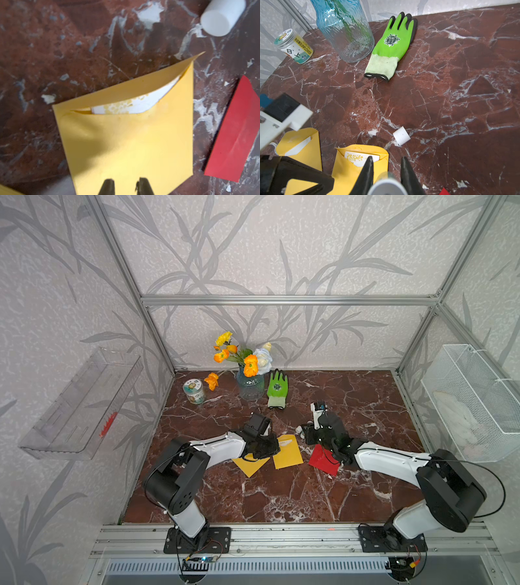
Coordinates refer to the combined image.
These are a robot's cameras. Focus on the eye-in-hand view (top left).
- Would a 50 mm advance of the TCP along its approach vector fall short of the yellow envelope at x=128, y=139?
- no
